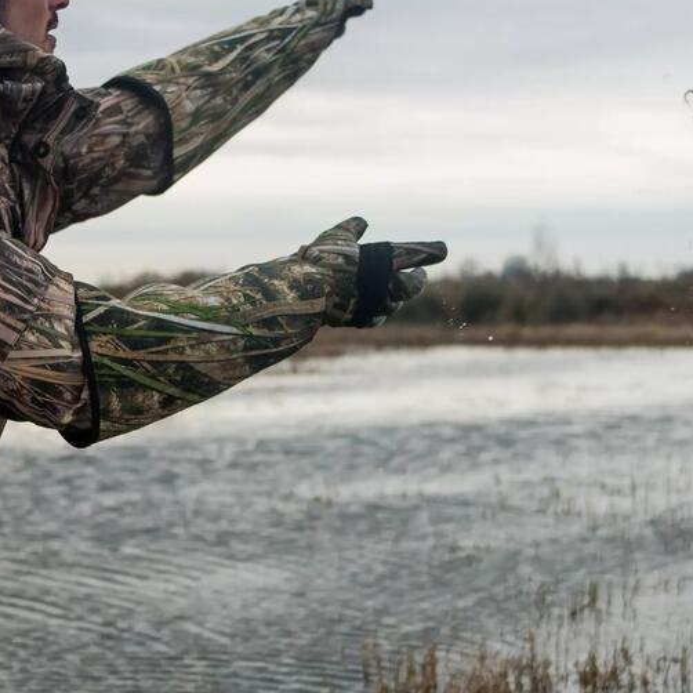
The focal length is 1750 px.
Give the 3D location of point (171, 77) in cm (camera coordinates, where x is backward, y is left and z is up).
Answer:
(-303, 30, 47)

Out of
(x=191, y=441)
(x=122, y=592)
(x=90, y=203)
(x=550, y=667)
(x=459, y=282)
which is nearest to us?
(x=90, y=203)

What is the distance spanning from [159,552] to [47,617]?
211 cm

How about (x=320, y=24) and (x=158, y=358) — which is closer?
(x=158, y=358)

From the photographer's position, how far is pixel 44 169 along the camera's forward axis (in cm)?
278

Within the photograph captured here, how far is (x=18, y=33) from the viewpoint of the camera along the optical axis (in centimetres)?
264

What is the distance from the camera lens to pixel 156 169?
3.03m

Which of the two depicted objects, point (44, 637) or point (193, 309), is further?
point (44, 637)

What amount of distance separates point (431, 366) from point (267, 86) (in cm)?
2562

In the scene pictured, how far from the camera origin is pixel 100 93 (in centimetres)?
301

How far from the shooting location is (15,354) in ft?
7.46

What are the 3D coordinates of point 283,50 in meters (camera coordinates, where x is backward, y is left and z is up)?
(-3.13, 0.11, 0.53)

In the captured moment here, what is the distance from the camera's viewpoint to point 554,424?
1955 cm

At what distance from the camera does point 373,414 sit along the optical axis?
20511 mm

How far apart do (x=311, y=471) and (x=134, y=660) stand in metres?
7.25

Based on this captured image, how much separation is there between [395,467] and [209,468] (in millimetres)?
1675

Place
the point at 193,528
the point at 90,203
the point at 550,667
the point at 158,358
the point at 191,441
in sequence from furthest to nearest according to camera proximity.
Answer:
the point at 191,441 > the point at 193,528 > the point at 550,667 > the point at 90,203 > the point at 158,358

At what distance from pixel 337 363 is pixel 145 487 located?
48.4 feet

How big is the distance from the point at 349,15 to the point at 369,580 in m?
7.60

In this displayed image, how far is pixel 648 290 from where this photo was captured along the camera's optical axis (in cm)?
2009

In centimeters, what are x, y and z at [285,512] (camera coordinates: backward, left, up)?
(-1318, 46, -125)

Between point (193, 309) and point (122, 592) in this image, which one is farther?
point (122, 592)

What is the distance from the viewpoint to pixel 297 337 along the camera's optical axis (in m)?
2.40
